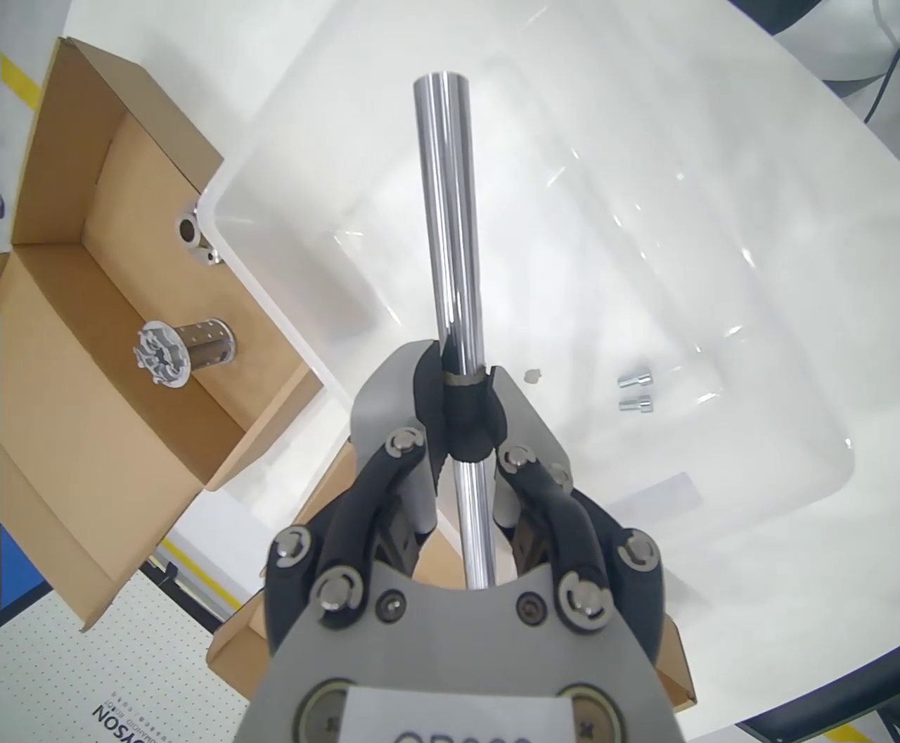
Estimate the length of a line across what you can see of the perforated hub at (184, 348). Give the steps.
True span ≈ 5.0 cm
Edge pixels: (184, 327), (185, 384)
Span in the image = sqrt((185 - 184)^2 + (384 - 327)^2) = 57 px
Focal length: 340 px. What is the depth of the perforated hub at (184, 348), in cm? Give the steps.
Distance from the camera = focal length * true span / span in the image = 340 * 5.0 / 57 = 29.8 cm
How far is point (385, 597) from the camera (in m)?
0.064
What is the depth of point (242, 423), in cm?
35.0
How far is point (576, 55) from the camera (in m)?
0.186
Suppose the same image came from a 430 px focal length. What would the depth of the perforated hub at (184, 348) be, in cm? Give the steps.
Distance from the camera = focal length * true span / span in the image = 430 * 5.0 / 57 = 37.7 cm
